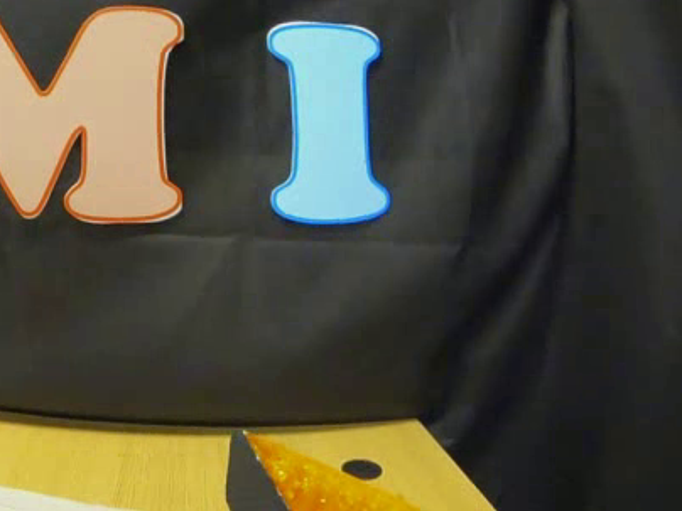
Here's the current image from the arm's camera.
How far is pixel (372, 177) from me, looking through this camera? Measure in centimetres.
It's 73.6 centimetres away.

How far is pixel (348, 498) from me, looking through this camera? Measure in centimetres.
It's 12.5 centimetres away.

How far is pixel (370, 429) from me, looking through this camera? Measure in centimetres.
It's 79.1 centimetres away.

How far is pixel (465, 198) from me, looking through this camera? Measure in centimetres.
It's 78.4 centimetres away.

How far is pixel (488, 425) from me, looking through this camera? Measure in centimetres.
It's 87.0 centimetres away.

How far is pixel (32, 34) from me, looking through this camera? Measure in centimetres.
It's 53.9 centimetres away.

